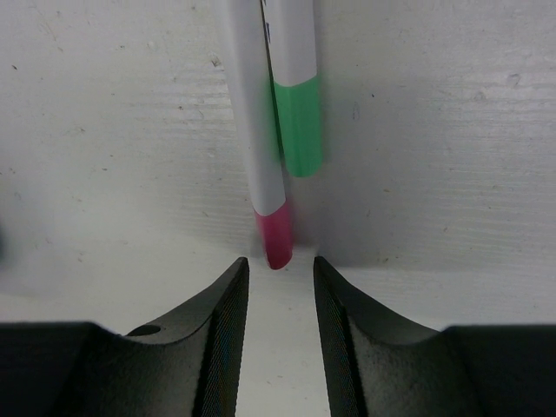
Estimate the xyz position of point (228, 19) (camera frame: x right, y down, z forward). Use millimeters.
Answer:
(-15, -51, 89)

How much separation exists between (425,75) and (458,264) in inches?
3.03

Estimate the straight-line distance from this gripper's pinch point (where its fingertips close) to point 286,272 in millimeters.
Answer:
12

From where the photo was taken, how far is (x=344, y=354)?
71 millimetres

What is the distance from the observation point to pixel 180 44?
0.329ft

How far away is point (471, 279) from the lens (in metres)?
0.137

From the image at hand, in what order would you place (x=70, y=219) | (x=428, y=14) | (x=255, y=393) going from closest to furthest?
(x=428, y=14) → (x=70, y=219) → (x=255, y=393)

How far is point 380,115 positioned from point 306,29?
0.107 ft

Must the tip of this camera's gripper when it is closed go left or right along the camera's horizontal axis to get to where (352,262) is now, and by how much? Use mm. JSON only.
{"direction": "right", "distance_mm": 30}

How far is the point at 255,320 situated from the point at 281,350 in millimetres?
32

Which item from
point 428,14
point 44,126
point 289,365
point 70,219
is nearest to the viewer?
point 428,14

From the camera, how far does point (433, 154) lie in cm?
10.6

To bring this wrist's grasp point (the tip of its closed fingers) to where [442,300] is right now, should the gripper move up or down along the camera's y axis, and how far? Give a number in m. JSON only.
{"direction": "down", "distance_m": 0.020}

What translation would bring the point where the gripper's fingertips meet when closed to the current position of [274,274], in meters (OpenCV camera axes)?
(-0.004, 0.011, 0.011)

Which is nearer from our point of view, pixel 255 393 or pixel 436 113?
pixel 436 113

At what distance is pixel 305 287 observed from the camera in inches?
6.38

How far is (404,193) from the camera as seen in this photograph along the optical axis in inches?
4.62

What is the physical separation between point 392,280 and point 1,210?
195 millimetres

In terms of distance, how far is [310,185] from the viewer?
124 mm

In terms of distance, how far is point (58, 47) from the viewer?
4.28 inches

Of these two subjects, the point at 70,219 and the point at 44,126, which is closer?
the point at 44,126

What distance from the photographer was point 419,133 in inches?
4.05

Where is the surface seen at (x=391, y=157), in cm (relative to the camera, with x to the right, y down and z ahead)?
(3.4, -1.8, 11.0)

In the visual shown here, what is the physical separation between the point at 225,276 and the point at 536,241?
0.109m

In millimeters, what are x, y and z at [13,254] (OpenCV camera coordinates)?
(-159, 24, 198)

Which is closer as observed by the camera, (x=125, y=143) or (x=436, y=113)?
(x=436, y=113)

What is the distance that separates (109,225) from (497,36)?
16.5 centimetres
